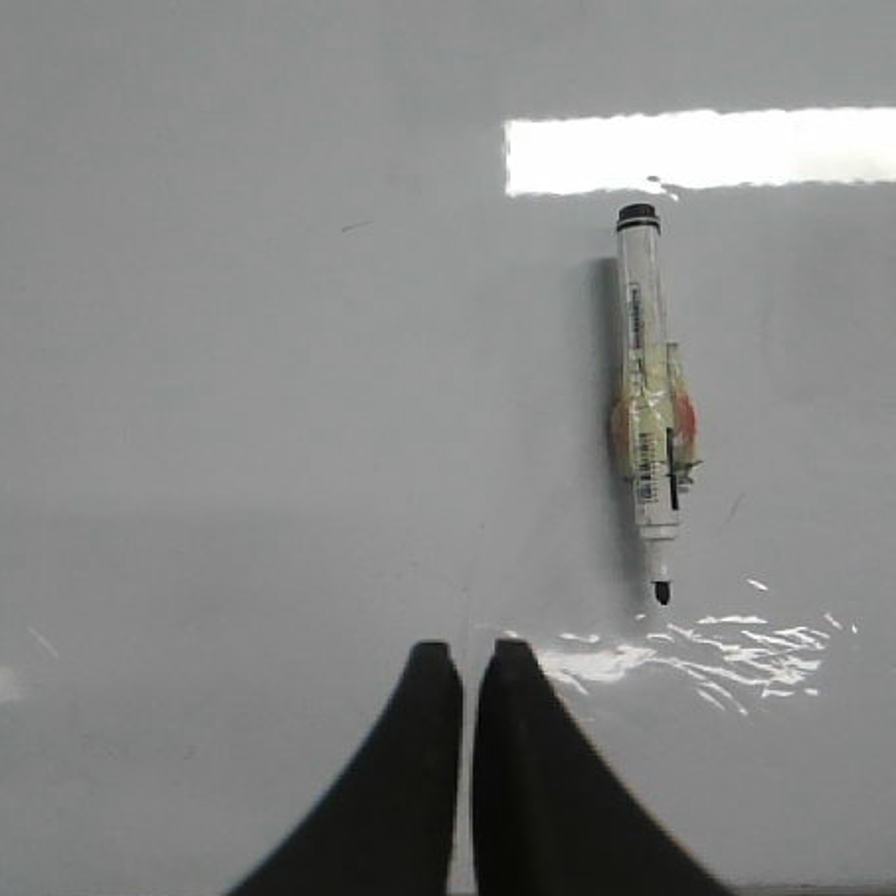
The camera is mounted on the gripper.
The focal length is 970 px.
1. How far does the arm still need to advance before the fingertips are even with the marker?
For the fingertips to be even with the marker, the arm must advance 20.8 cm.
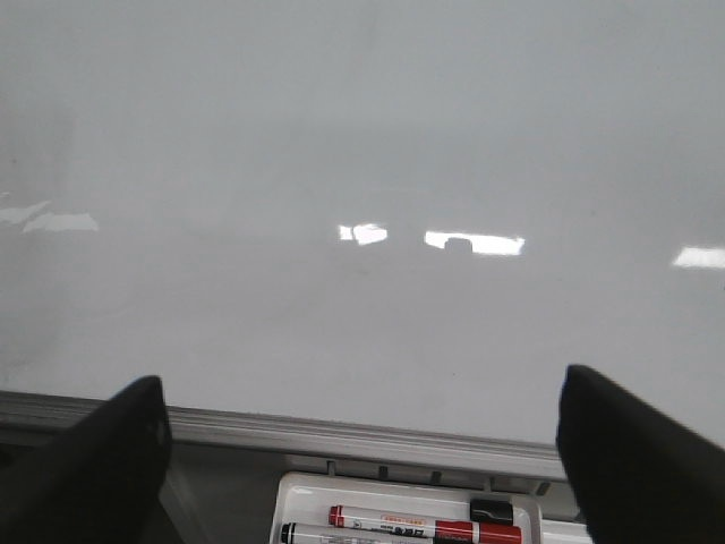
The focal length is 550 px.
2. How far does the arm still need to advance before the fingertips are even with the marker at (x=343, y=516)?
For the fingertips to be even with the marker at (x=343, y=516), the arm must advance 22.9 cm.
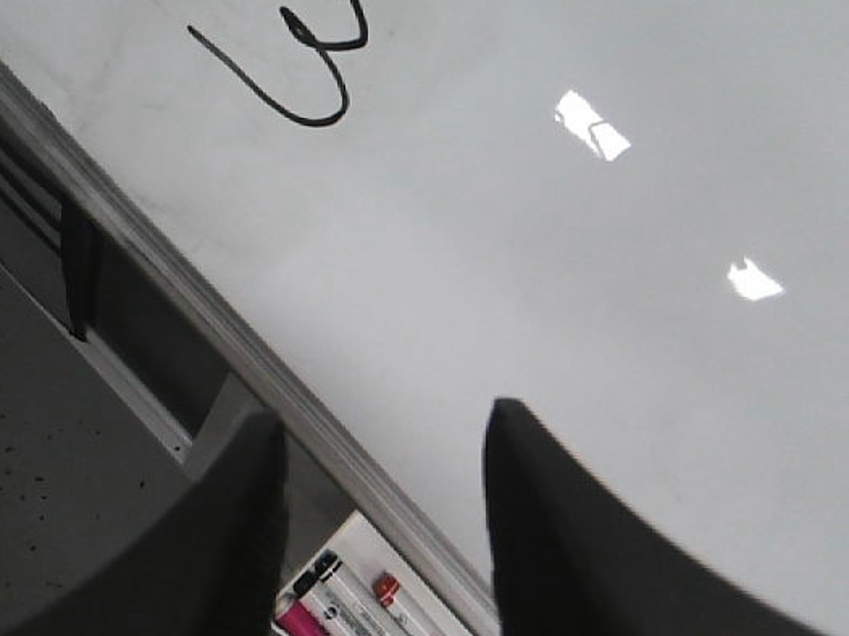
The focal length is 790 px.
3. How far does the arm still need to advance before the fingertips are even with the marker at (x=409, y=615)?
For the fingertips to be even with the marker at (x=409, y=615), the arm must advance 25.4 cm.
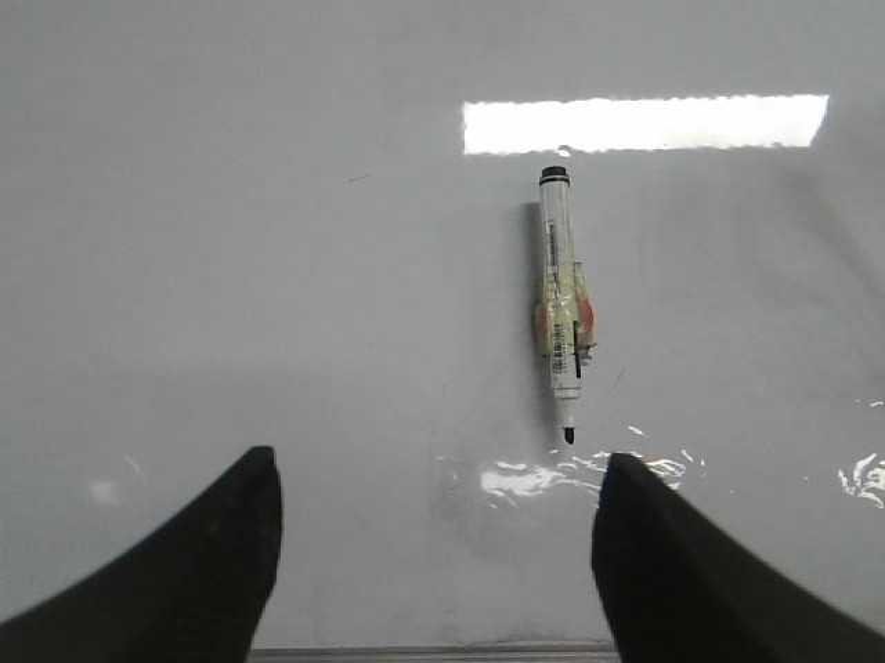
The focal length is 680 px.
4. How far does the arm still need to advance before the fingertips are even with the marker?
For the fingertips to be even with the marker, the arm must advance 20.8 cm.
